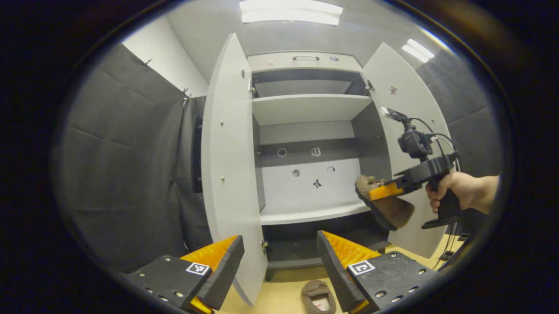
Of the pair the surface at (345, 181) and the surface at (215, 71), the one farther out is the surface at (345, 181).
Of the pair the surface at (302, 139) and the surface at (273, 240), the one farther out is the surface at (302, 139).
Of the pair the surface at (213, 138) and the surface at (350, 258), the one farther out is the surface at (213, 138).
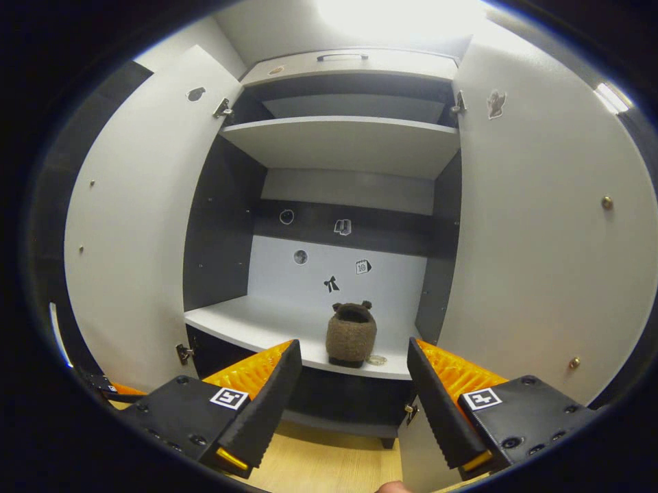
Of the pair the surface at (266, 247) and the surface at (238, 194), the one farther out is the surface at (266, 247).
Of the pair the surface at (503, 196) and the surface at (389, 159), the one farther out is the surface at (389, 159).
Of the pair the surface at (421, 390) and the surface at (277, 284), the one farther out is the surface at (277, 284).
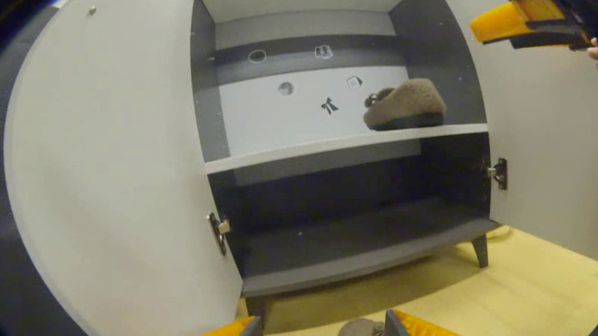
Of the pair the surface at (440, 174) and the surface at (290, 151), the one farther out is the surface at (440, 174).
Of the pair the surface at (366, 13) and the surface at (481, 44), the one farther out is the surface at (366, 13).
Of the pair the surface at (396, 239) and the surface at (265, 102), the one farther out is the surface at (265, 102).
